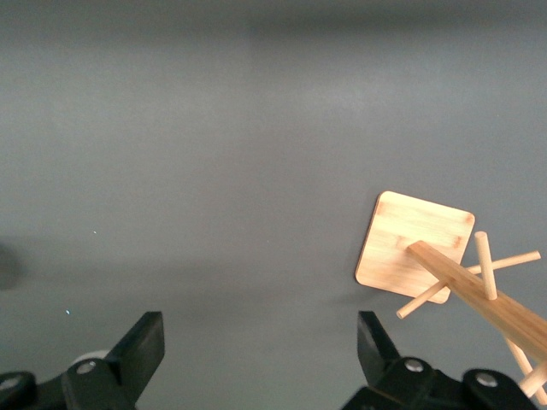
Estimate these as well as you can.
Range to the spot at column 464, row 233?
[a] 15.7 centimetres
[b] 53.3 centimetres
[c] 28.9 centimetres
[b]
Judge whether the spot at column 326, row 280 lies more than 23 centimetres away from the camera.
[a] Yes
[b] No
[a]
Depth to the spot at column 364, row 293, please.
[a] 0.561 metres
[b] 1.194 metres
[a]
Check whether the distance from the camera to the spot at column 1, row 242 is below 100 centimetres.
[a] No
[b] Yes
[b]
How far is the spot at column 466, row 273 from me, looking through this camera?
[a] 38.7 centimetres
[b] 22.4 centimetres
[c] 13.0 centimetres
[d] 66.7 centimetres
[a]
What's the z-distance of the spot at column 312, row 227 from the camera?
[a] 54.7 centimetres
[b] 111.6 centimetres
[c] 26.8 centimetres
[a]
